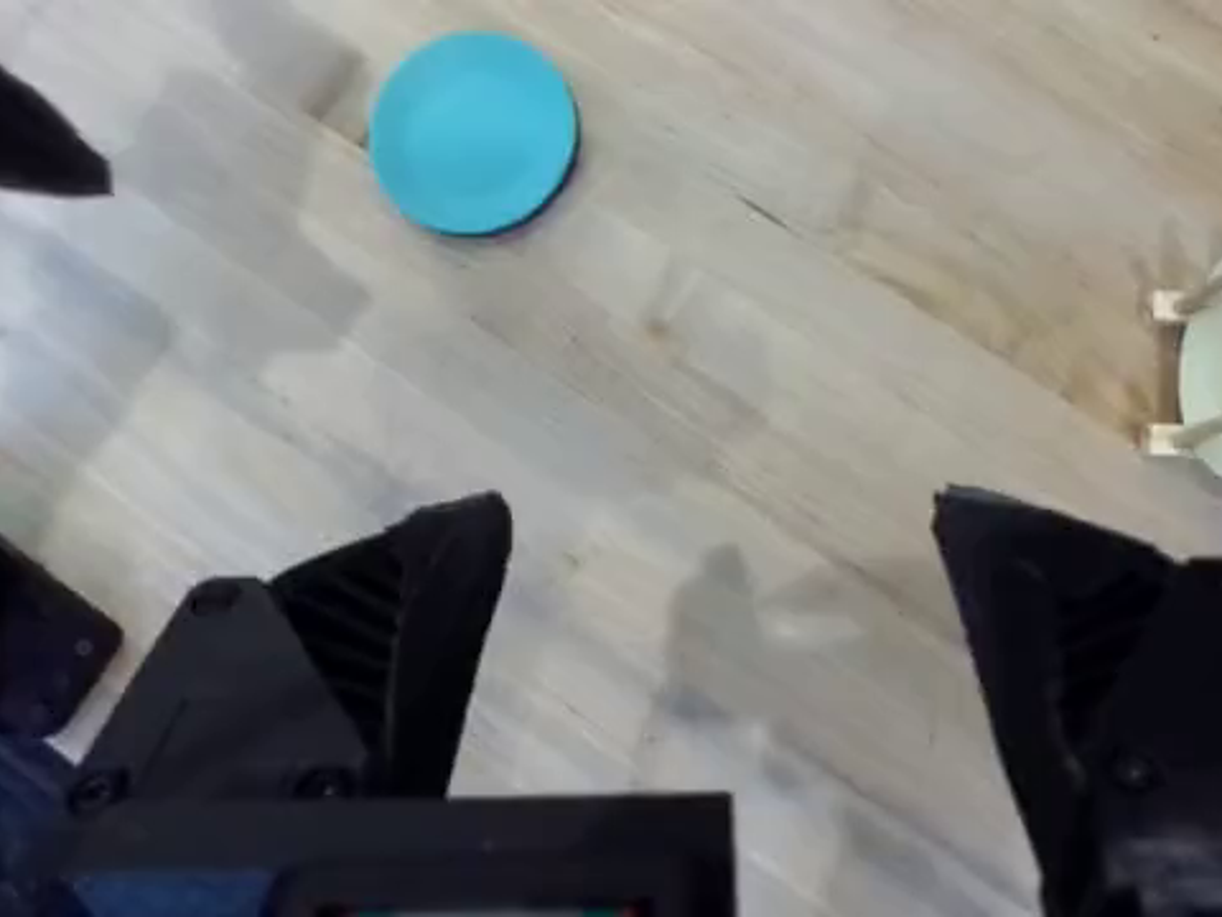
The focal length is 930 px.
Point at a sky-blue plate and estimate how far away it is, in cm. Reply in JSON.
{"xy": [477, 128], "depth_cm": 51.2}
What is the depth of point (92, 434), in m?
0.514
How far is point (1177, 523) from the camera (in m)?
0.470
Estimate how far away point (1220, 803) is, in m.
0.106
